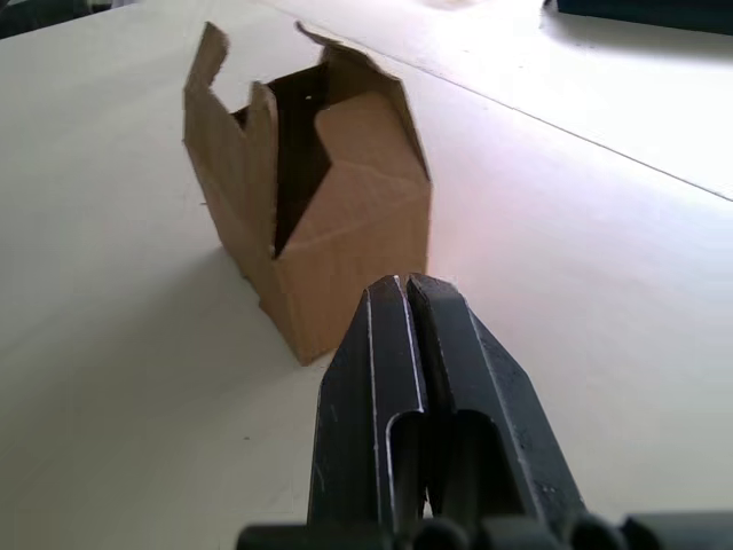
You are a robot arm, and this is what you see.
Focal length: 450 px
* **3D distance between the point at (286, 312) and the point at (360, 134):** 7.1 centimetres
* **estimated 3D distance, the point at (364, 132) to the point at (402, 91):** 2.2 centimetres
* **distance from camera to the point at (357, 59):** 18.0 centimetres
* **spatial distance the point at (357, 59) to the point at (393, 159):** 5.0 centimetres
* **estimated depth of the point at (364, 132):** 16.2 centimetres
